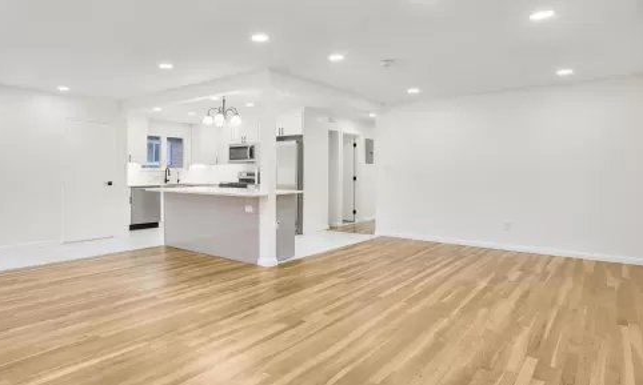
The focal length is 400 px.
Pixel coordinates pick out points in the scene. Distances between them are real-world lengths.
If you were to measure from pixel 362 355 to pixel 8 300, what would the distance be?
3.24 m

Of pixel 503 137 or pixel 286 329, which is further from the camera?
pixel 503 137

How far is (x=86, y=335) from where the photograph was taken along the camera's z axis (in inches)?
110

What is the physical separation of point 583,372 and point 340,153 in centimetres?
668

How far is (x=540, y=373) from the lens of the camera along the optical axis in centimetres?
264

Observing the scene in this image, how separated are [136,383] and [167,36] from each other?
2.96m

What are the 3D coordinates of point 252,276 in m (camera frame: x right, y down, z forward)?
(-0.82, 0.96, 4.60)

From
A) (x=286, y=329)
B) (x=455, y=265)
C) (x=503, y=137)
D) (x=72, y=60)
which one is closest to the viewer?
(x=286, y=329)

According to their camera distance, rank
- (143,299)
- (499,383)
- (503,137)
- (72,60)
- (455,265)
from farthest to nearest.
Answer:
(503,137), (455,265), (72,60), (143,299), (499,383)

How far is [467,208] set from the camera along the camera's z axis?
274 inches

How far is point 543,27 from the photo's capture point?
376cm

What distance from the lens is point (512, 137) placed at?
6557mm

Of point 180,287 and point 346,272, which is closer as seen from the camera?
point 180,287

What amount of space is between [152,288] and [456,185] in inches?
202

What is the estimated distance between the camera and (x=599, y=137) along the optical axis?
5993 mm

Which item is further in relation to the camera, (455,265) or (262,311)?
(455,265)

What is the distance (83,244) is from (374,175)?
21.9 feet

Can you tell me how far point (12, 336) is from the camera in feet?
8.87

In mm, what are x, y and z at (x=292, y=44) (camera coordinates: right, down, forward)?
(-312, -1508, 3969)

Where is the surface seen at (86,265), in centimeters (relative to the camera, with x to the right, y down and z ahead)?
(-301, 93, 478)

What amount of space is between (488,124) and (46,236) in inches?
290

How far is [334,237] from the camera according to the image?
7.42 meters

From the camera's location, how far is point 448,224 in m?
7.14
